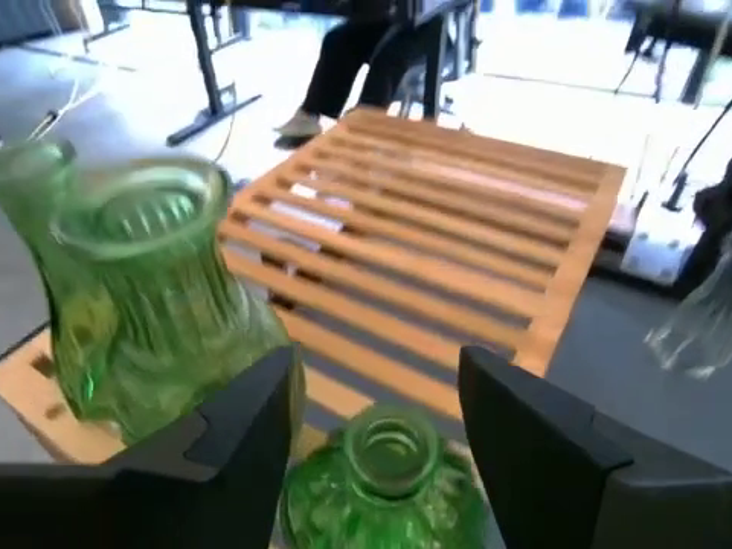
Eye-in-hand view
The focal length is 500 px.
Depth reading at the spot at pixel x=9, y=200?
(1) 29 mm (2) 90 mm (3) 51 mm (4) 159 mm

4

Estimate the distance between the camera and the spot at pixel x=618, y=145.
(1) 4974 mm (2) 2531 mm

2

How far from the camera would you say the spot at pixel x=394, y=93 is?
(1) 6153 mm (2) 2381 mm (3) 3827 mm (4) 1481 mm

2

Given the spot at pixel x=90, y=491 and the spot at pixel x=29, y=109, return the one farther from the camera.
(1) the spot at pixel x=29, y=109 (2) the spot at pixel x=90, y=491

1

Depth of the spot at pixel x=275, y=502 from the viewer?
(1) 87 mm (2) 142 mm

1

